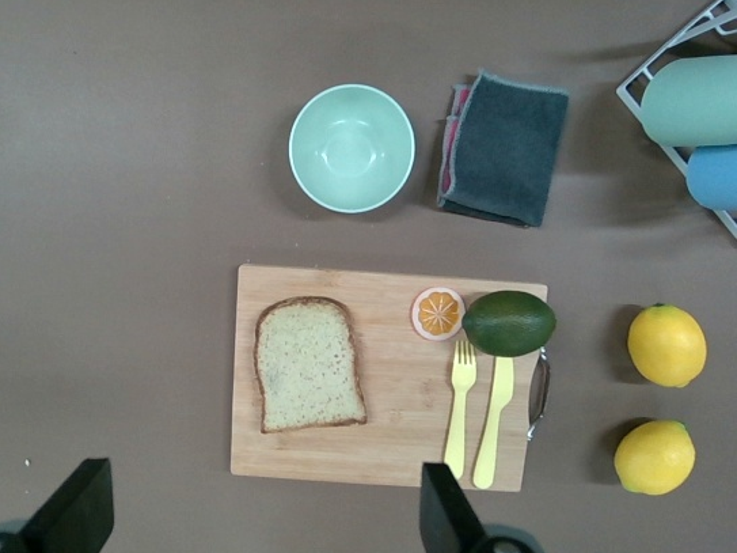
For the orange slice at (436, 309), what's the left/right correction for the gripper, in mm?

153mm right.

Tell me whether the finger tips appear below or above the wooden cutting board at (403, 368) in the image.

Below.

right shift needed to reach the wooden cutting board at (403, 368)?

Yes.

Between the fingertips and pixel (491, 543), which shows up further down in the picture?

Pixel (491, 543).

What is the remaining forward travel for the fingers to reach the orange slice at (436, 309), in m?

About 0.394m.

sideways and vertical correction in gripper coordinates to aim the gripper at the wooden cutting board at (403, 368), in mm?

121mm right, then 80mm down.

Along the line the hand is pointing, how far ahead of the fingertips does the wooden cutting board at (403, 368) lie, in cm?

About 40.0cm.

